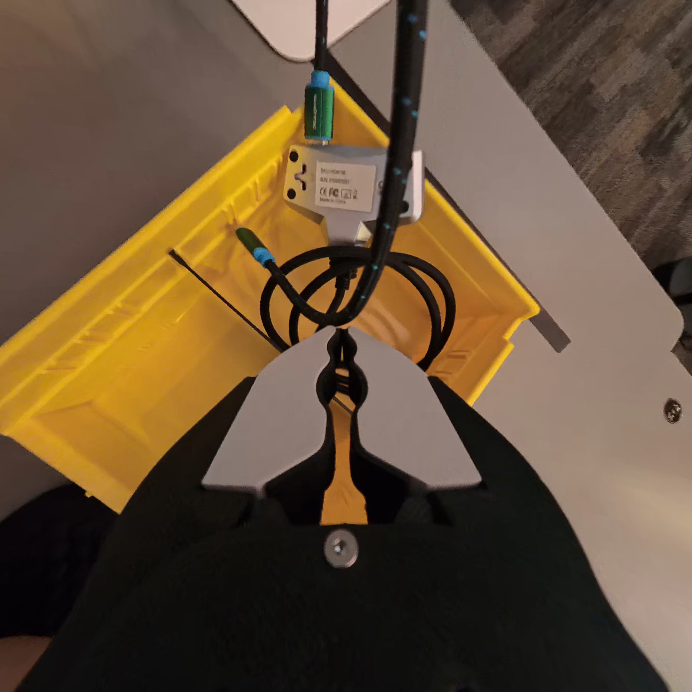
Of the two, the point at <119, 49> and the point at <423, 216>, the one nearest the camera is the point at <423, 216>.
The point at <404, 105> appears at a camera distance of 7.3 cm.
In this image, the depth of the point at <687, 299> is roughly 126.0 cm.
As far as I can tell, the point at <598, 333> is 35.0 cm from the camera.
The estimated depth of the point at <331, 458> from the camera is 7.3 cm.
The point at <321, 410> has a depth from the camera of 8.3 cm.
The straight-line distance between the point at <119, 49> and the point at <423, 216> is 29.6 cm.
